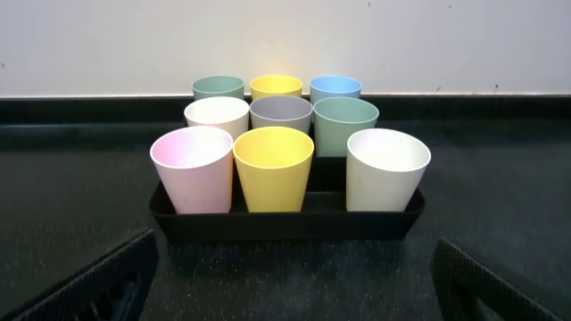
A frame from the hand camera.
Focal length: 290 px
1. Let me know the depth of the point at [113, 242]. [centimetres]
28.2cm.
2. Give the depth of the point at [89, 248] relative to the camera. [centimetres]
The depth is 28.0cm.
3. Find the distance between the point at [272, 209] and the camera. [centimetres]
Looks like 27.3cm.
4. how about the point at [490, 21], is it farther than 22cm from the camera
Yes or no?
yes
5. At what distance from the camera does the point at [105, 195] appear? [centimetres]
The point at [105, 195] sits about 34.4cm away.
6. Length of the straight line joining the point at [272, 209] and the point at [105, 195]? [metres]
The distance is about 0.214m.
